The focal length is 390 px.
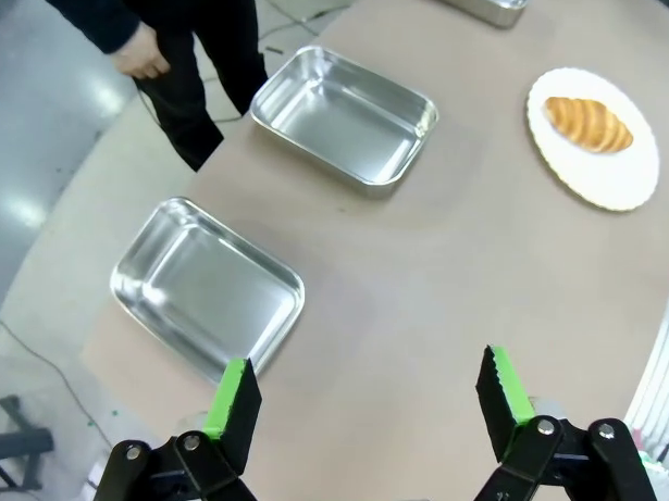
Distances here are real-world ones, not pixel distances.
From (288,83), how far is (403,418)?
1.282 feet

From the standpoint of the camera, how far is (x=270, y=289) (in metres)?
0.41

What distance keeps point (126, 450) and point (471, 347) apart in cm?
36.4

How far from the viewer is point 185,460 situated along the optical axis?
0.282 ft

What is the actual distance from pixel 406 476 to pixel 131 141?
1.67 metres

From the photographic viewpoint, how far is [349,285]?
0.41 m

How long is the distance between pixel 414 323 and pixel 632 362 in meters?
0.29

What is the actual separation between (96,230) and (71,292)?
278 millimetres

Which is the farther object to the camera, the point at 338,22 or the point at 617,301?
the point at 338,22

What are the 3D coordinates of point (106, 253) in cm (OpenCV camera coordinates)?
(-91.1, 0.9, 139.6)

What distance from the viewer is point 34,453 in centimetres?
110.6

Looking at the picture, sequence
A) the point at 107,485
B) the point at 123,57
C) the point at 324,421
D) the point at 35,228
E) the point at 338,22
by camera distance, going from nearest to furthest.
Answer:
the point at 107,485
the point at 324,421
the point at 338,22
the point at 123,57
the point at 35,228

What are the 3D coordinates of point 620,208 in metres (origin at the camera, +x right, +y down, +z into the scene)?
(0.362, -0.056, 0.407)

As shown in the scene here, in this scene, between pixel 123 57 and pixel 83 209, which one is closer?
pixel 123 57

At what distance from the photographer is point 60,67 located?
1.70 m

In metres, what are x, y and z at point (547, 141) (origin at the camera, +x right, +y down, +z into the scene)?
(0.267, -0.138, 0.434)

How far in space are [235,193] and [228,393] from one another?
0.35 metres

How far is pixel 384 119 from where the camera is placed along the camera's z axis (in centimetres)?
45.8

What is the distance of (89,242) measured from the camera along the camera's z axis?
141.4 centimetres

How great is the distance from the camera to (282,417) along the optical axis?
1.232 feet

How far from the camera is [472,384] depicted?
376 millimetres

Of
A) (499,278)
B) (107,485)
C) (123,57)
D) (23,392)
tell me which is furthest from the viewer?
(23,392)

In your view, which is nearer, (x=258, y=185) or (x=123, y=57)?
(x=258, y=185)
